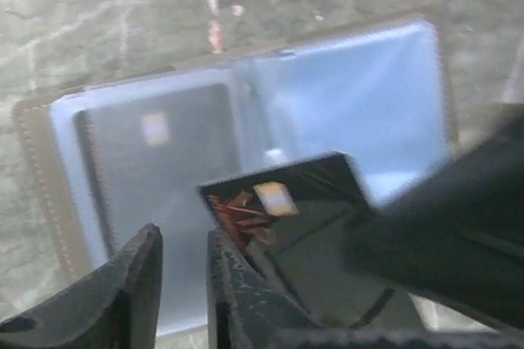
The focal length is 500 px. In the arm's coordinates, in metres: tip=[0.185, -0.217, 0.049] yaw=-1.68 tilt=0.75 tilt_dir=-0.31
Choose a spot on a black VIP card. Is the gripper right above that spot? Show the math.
Black VIP card: pixel (284, 208)
Where the gripper would land: (170, 211)
Gap right in the picture ≈ 0.030 m
Gap up in the picture ≈ 0.008 m
Picture right, in the arm's axes = (cos(yaw), sin(yaw)) = (cos(-1.68), sin(-1.68)) = (-0.109, -0.994)
Picture up, in the arm's axes = (-sin(yaw), cos(yaw)) = (0.994, -0.109)
Move = gap right · picture right + gap up · picture up = 0.030 · (-0.109, -0.994) + 0.008 · (0.994, -0.109) = (0.005, -0.031) m
Goal = tip + move = (0.185, -0.217) + (0.005, -0.031) = (0.190, -0.248) m
Distance to move = √(0.005² + (-0.031)²) = 0.031 m
Lined up (within 0.02 m)? 0.031 ≥ 0.02, so no
